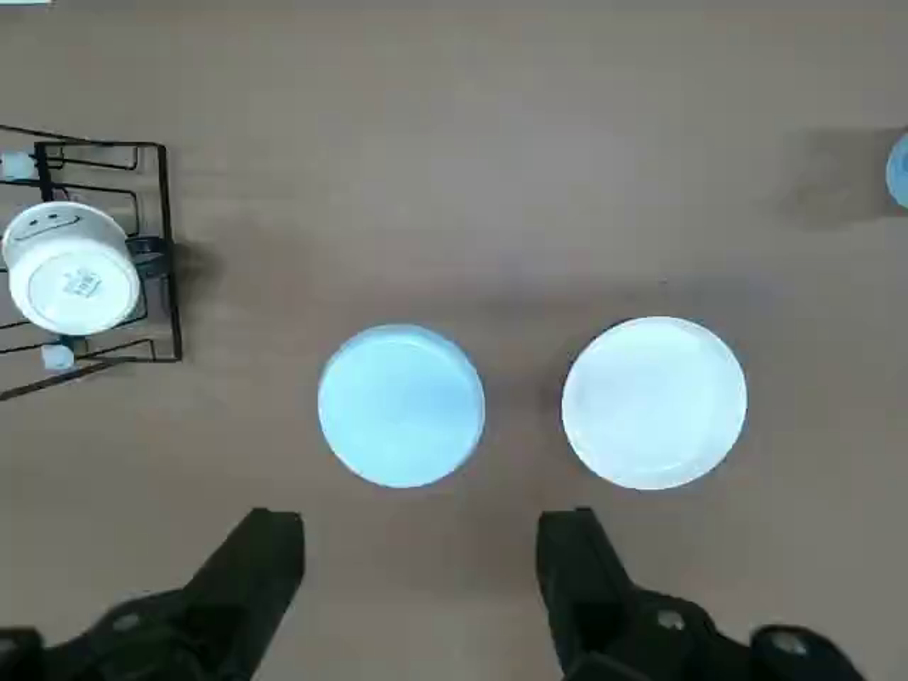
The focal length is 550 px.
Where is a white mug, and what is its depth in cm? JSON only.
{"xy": [75, 267], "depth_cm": 43.3}
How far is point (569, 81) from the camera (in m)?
0.517
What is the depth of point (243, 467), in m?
0.624
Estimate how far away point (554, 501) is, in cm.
60.6
